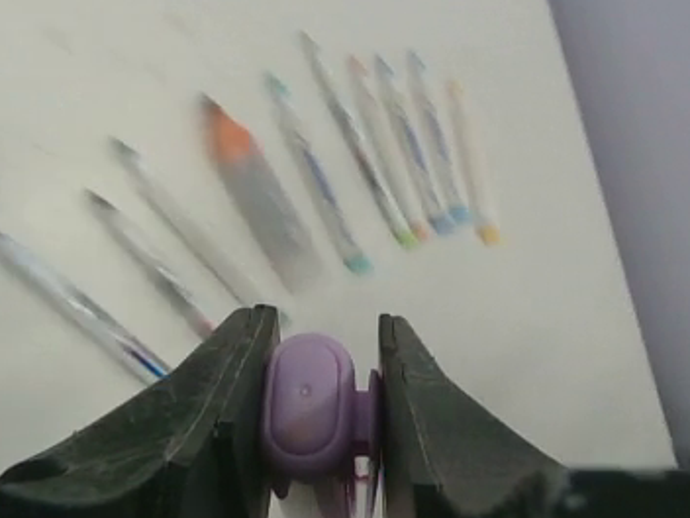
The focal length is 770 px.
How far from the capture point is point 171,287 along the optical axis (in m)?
0.327

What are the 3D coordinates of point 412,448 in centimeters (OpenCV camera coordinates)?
(0.7, 2.0, 8.3)

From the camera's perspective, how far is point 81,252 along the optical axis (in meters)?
0.300

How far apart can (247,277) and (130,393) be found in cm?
7.9

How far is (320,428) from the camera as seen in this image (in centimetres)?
11.5

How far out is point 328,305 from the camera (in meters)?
0.400

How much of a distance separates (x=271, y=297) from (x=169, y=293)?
0.057 meters

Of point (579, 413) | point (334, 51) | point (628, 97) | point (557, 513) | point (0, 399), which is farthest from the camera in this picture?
point (628, 97)

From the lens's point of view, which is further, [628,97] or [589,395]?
[628,97]

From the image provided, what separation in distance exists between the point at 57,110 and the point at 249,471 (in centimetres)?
23.0

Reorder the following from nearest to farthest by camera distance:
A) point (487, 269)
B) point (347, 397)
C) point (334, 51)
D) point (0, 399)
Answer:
point (347, 397) < point (0, 399) < point (334, 51) < point (487, 269)

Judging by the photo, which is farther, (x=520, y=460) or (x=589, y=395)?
(x=589, y=395)

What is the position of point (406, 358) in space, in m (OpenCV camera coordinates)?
(0.009, 0.015, 0.115)

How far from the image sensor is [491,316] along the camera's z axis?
51.9cm

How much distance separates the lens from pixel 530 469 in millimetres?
76

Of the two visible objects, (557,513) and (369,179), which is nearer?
(557,513)

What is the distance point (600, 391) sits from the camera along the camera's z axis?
0.629 metres

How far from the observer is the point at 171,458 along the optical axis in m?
0.078

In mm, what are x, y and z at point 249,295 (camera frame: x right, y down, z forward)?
(-44, 17, 356)

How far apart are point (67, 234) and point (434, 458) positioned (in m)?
0.248

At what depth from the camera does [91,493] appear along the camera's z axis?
0.062 meters

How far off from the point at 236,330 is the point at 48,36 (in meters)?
0.224

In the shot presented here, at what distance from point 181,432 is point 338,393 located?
0.117 ft
